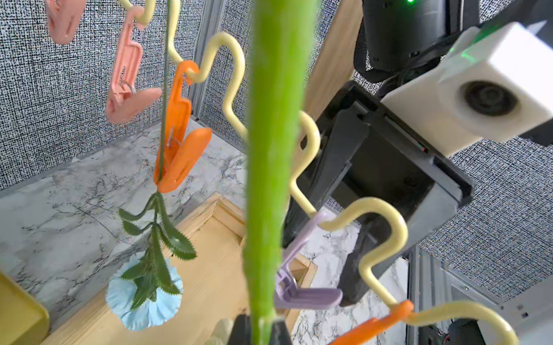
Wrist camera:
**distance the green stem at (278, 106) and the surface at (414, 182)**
It's about 6.0 inches.

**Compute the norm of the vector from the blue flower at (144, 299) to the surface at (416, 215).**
About 8.5 inches apart.

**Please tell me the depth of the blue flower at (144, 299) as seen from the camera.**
Its depth is about 9.2 inches.

